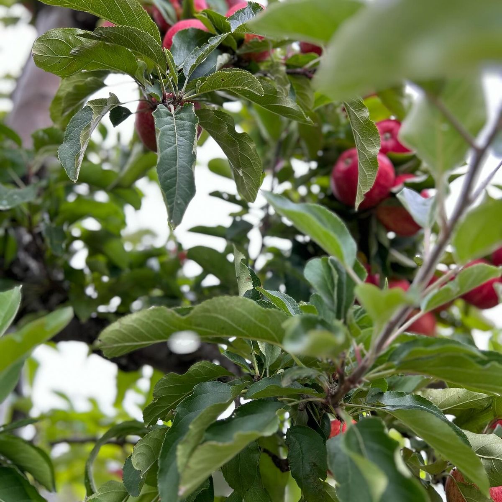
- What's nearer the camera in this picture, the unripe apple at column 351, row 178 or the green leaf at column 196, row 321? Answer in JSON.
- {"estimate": "green leaf"}
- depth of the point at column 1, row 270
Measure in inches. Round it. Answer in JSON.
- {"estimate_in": 34}
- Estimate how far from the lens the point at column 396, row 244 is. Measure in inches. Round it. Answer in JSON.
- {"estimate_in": 33}
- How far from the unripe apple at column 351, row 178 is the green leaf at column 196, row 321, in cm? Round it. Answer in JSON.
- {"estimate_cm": 35}
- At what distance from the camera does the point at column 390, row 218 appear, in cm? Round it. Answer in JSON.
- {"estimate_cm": 79}
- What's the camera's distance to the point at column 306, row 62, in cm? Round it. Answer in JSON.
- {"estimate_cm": 66}
